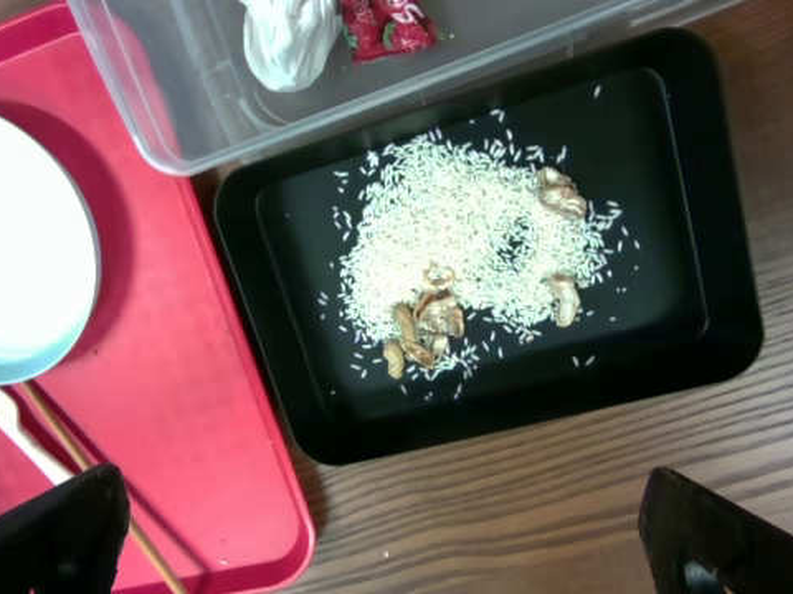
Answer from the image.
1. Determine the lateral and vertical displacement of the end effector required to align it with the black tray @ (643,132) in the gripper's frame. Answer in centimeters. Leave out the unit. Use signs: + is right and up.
+14.5, +3.0
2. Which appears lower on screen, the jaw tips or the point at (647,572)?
The point at (647,572).
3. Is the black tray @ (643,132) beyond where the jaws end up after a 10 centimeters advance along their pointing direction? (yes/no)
Yes.
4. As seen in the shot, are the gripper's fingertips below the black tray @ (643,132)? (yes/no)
Yes.
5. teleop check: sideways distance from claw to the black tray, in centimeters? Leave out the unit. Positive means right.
+14.5
